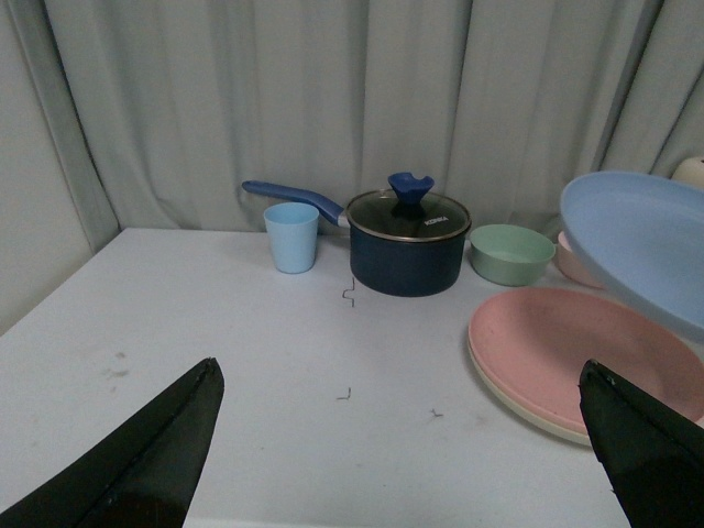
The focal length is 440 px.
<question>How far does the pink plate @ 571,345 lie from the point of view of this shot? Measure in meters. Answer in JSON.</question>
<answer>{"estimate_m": 0.494}</answer>
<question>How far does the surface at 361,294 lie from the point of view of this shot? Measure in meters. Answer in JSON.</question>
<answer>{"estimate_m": 0.594}</answer>
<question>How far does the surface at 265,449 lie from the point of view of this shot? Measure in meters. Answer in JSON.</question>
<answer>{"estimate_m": 0.380}</answer>
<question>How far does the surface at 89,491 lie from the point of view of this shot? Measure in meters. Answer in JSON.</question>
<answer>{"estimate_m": 0.063}</answer>
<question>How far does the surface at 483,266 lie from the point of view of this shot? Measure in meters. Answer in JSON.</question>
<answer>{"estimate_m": 0.623}</answer>
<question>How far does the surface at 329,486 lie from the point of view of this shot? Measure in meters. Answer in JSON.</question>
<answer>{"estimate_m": 0.351}</answer>
